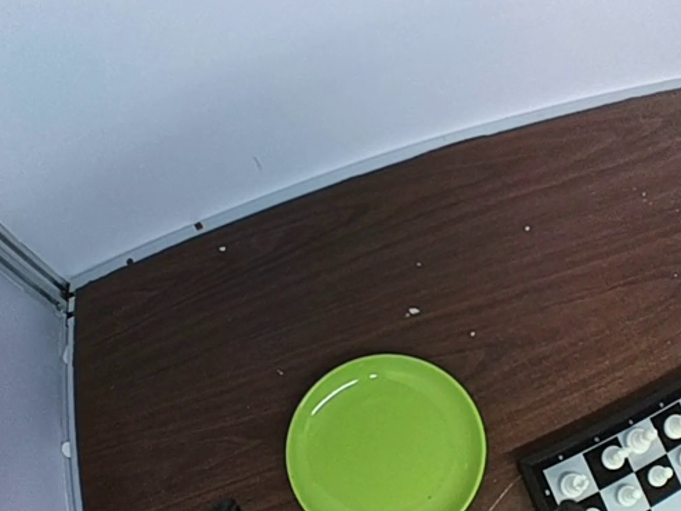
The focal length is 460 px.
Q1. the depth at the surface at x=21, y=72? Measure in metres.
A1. Estimated at 0.335 metres.

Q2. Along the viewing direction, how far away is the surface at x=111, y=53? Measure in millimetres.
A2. It's about 355 millimetres away.

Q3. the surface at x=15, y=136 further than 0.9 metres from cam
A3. No.

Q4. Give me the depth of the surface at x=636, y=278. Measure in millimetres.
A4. It's about 366 millimetres away.

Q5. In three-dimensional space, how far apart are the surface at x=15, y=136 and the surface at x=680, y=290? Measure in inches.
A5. Just about 25.8 inches.

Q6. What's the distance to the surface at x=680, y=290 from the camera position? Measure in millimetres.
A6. It's 348 millimetres away.

